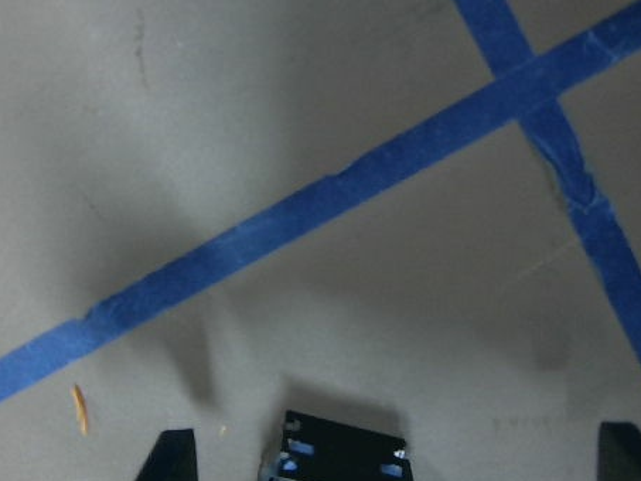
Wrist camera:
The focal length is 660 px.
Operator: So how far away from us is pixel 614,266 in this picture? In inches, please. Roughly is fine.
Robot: 6 inches
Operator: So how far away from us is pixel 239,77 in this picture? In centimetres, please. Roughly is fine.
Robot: 15 centimetres
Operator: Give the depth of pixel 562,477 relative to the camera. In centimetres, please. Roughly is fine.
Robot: 18 centimetres
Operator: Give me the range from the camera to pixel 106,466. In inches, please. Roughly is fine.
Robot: 7 inches
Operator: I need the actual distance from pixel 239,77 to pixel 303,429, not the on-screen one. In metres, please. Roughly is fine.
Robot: 0.09 metres
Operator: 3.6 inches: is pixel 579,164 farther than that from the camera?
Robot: yes
